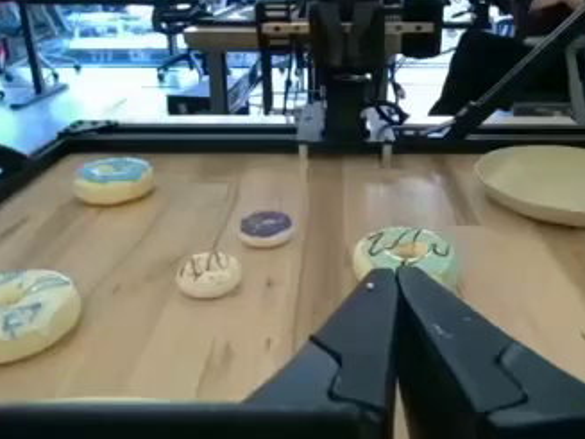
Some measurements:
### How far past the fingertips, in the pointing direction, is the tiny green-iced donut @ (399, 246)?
323 millimetres

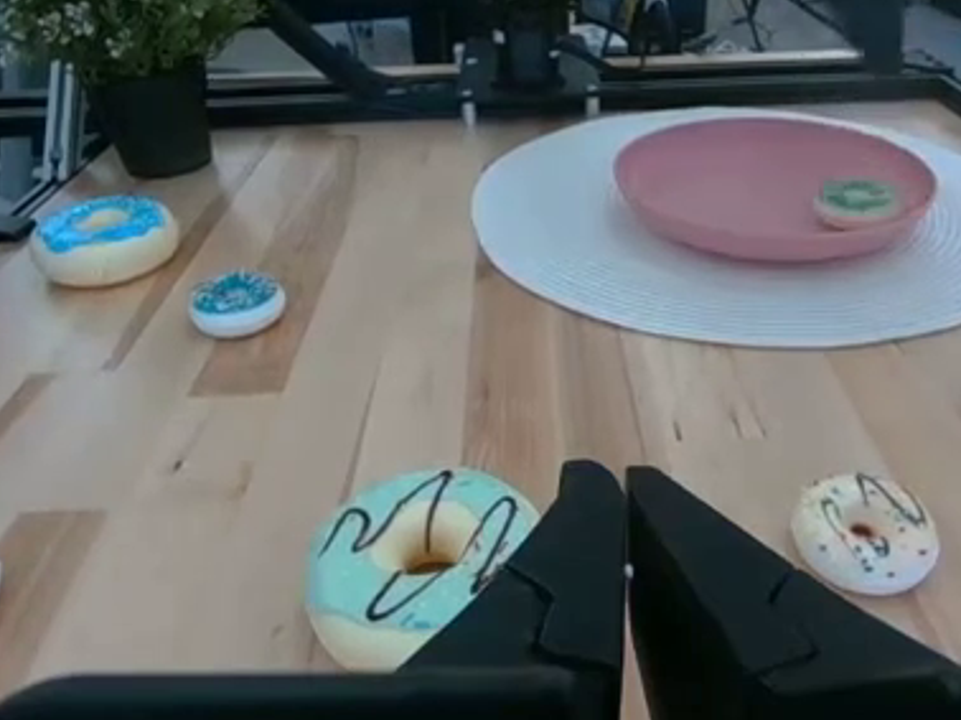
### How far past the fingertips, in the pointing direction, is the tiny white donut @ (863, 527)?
153 millimetres

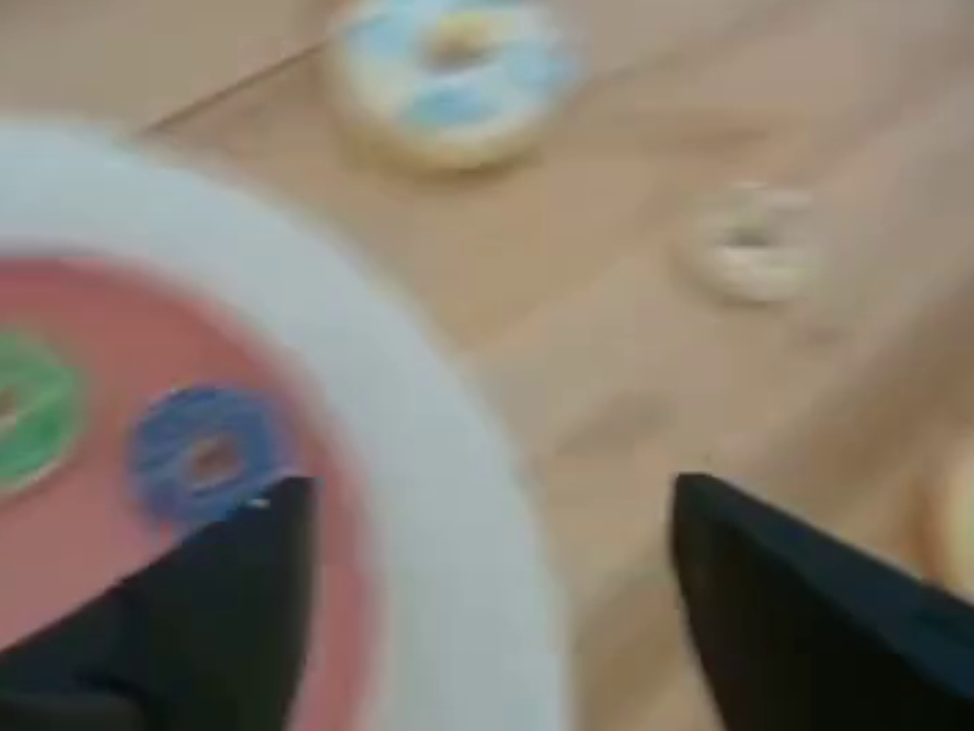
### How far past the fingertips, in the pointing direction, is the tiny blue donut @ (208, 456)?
136 millimetres

